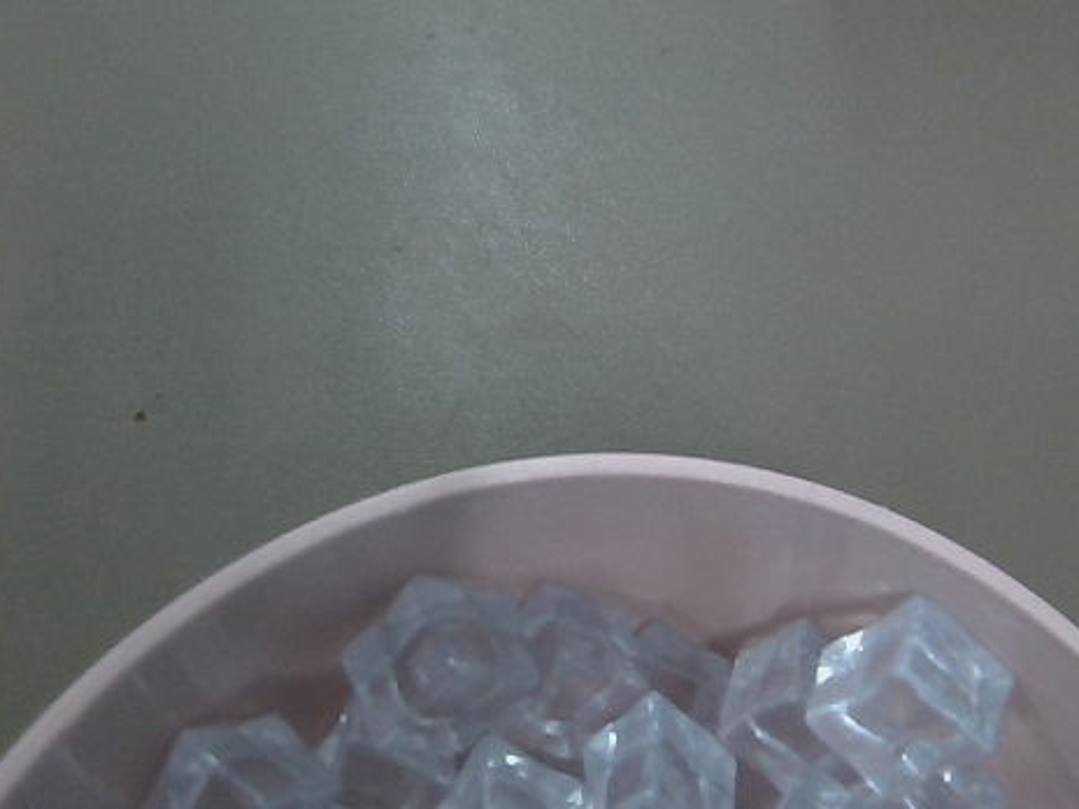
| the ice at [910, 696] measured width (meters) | 0.029 |
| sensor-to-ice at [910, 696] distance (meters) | 0.172 |
